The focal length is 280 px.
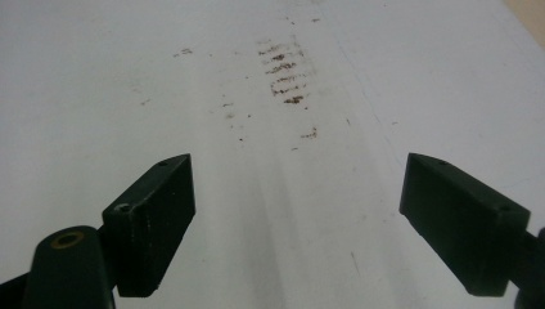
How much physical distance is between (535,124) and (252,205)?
256 millimetres

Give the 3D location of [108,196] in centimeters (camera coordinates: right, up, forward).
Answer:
(-11.2, -2.9, 19.1)

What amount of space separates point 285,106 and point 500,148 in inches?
7.15

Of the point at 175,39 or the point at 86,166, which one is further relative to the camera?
the point at 175,39

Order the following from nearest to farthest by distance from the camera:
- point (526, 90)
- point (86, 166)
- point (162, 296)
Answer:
point (162, 296)
point (86, 166)
point (526, 90)

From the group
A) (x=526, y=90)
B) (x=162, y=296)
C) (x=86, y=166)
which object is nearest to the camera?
(x=162, y=296)

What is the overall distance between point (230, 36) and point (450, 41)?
21.4 cm

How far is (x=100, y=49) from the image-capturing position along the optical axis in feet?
0.78

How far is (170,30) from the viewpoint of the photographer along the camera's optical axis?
25.1cm

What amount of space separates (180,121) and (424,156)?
0.576 feet

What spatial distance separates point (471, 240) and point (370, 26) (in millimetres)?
253

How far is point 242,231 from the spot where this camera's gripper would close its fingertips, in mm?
94

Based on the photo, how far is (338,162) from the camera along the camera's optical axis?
0.21 m

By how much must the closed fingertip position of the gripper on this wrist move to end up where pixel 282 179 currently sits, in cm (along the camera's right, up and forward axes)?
(-0.1, -1.2, 9.3)

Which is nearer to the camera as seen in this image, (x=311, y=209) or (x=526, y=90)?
(x=311, y=209)

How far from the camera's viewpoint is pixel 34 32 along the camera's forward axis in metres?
0.24

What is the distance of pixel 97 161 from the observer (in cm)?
20.0

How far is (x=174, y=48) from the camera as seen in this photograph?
243 millimetres

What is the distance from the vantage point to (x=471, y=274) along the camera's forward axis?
0.07 meters

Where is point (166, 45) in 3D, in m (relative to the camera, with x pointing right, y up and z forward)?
(-0.093, 0.095, 0.244)

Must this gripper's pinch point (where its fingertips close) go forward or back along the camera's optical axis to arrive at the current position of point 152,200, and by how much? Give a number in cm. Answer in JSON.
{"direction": "back", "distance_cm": 4.1}

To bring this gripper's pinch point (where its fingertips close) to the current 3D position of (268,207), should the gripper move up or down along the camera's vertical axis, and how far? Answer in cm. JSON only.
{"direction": "down", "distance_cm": 3.1}

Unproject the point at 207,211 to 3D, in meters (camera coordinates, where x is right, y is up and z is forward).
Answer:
(-0.044, -0.040, 0.192)

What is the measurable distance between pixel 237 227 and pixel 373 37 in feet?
0.70

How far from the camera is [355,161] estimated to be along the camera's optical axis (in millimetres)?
215

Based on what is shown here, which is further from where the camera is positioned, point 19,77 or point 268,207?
point 19,77

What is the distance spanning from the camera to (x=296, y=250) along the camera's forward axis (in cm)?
18.7
